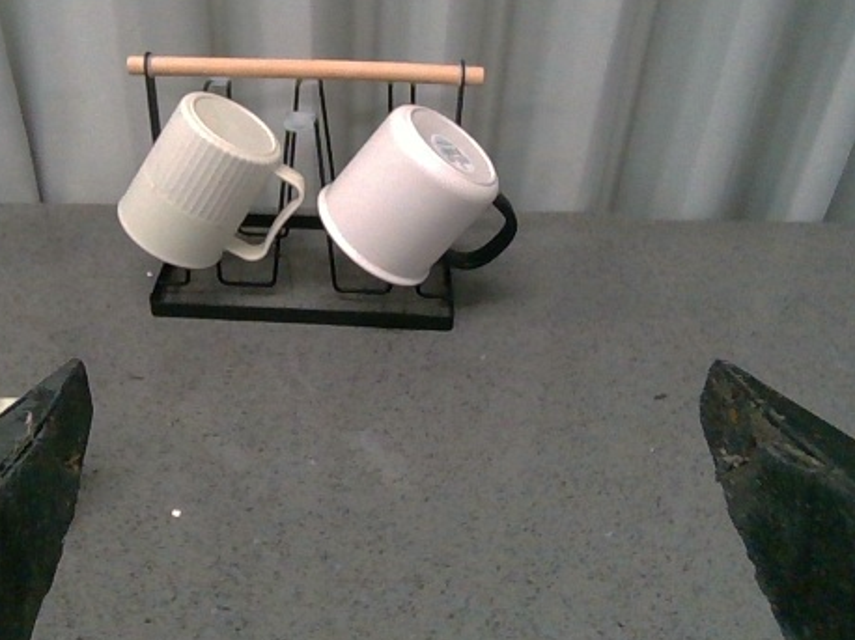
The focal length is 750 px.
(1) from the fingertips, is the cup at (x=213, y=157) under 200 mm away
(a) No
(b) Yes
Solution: a
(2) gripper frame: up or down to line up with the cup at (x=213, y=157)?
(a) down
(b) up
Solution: a
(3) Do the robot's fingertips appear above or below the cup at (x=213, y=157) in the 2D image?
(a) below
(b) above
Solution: a
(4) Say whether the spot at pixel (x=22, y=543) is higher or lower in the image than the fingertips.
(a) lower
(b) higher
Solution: a
